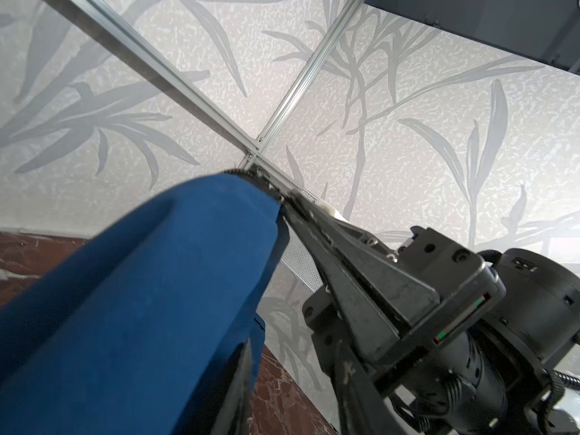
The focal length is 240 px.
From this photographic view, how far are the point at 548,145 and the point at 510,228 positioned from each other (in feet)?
0.651

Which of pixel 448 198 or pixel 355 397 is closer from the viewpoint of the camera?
pixel 355 397

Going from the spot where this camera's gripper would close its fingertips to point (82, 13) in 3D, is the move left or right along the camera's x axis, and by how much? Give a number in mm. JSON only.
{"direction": "left", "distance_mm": 323}

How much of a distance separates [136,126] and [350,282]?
59.6 centimetres

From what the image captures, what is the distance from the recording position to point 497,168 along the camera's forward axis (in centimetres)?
58.2

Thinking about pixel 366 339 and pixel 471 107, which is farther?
pixel 471 107

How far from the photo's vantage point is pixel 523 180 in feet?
1.838

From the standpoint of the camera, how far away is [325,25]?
0.761m

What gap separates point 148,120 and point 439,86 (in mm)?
743

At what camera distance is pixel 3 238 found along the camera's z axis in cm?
41.7

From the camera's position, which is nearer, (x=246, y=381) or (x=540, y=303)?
(x=246, y=381)

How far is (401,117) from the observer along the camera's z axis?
2.256 feet

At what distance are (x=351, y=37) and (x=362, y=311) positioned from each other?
90.4cm

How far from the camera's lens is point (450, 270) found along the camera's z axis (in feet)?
0.376

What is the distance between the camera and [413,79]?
2.263 feet

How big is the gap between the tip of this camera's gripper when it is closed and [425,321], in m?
0.059

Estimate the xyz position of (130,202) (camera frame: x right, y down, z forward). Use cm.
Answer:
(-39.8, -3.6, 61.6)

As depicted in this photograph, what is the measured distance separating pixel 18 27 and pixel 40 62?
0.140ft

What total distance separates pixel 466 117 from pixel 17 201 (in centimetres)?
99.1

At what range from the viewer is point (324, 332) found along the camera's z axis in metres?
0.152

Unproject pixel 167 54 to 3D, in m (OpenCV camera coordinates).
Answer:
(-0.248, -0.308, 0.498)

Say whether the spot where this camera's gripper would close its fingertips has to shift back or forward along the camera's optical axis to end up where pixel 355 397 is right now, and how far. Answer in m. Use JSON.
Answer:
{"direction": "back", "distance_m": 0.026}

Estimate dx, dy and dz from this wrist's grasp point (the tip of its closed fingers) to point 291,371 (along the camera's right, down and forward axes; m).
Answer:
(0.006, 0.353, 0.591)

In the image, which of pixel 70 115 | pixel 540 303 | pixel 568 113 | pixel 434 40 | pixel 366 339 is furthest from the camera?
pixel 434 40

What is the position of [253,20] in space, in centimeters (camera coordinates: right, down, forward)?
(-8.8, -44.3, 58.8)

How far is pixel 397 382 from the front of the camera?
0.115 metres

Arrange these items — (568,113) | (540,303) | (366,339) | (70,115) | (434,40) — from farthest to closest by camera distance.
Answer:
1. (434,40)
2. (568,113)
3. (70,115)
4. (540,303)
5. (366,339)
